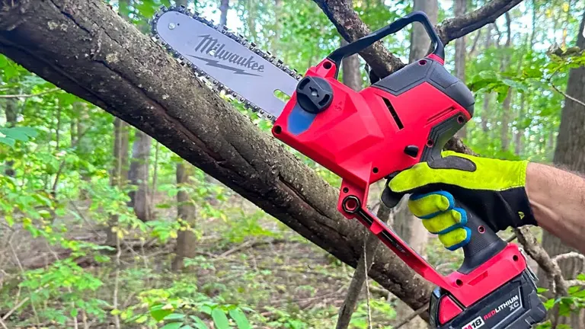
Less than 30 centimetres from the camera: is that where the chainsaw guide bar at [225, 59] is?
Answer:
no
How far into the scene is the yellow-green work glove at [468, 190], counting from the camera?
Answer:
roughly 65.1 centimetres
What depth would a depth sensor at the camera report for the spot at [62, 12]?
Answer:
roughly 49.9 centimetres
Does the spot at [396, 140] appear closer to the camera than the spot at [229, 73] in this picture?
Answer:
yes
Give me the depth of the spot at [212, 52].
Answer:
roughly 73.2 centimetres
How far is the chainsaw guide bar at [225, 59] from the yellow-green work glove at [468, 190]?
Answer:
roughly 35.3 centimetres
